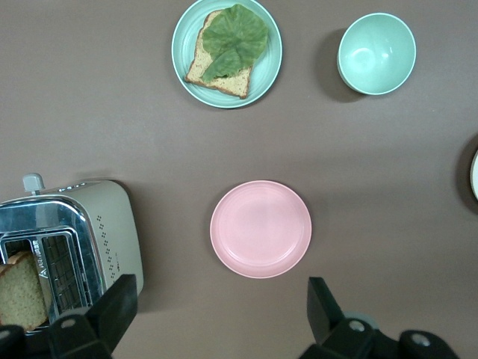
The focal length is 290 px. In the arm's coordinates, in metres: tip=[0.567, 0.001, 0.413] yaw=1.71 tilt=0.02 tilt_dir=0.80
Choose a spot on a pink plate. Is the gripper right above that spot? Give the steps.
Pink plate: pixel (261, 224)
Going straight down, the gripper lands at: (233, 193)
Error right in the picture ≈ 0.054 m
Error up in the picture ≈ -0.066 m
Picture right, in the arm's axes = (cos(yaw), sin(yaw)) = (cos(1.71), sin(1.71)) = (-0.139, 0.990)
Picture up, in the arm's axes = (-sin(yaw), cos(yaw)) = (-0.990, -0.139)
Move = error right × picture right + error up × picture up = 0.054 × (-0.139, 0.990) + (-0.066) × (-0.990, -0.139) = (0.058, 0.063) m
New position = tip + move = (0.567, 0.001) + (0.058, 0.063) = (0.625, 0.064) m
Distance to move = √(0.058² + 0.063²) = 0.086 m
Lined up (within 0.02 m)? 0.086 ≥ 0.02, so no
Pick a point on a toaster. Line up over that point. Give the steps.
Toaster: pixel (77, 227)
Going straight down, the gripper lands at: (233, 193)
Error right in the picture ≈ -0.218 m
Error up in the picture ≈ -0.021 m
Picture right, in the arm's axes = (cos(yaw), sin(yaw)) = (cos(1.71), sin(1.71)) = (-0.139, 0.990)
Picture up, in the arm's axes = (-sin(yaw), cos(yaw)) = (-0.990, -0.139)
Move = error right × picture right + error up × picture up = -0.218 × (-0.139, 0.990) + (-0.021) × (-0.990, -0.139) = (0.051, -0.213) m
New position = tip + move = (0.567, 0.001) + (0.051, -0.213) = (0.618, -0.212) m
Distance to move = √(0.051² + (-0.213)²) = 0.219 m
Lined up already (within 0.02 m)? 0.219 ≥ 0.02, so no
